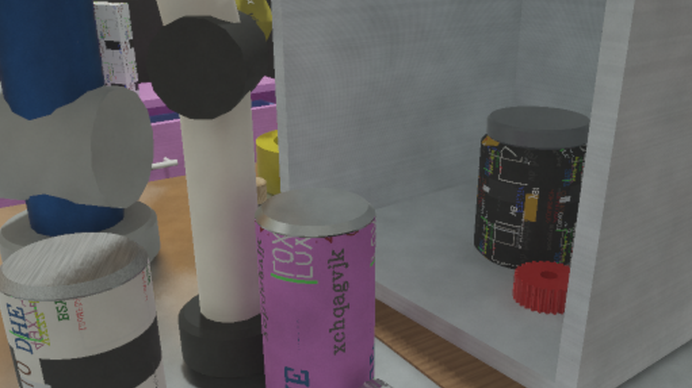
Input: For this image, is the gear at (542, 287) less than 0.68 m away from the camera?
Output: yes
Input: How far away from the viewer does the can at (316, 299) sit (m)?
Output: 0.367
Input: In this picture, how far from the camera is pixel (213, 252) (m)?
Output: 0.421
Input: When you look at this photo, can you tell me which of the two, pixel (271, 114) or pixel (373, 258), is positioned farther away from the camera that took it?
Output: pixel (271, 114)
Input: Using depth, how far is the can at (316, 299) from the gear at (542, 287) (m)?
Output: 0.186
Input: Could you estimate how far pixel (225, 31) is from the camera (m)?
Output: 0.367
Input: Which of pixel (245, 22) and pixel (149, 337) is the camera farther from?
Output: pixel (245, 22)
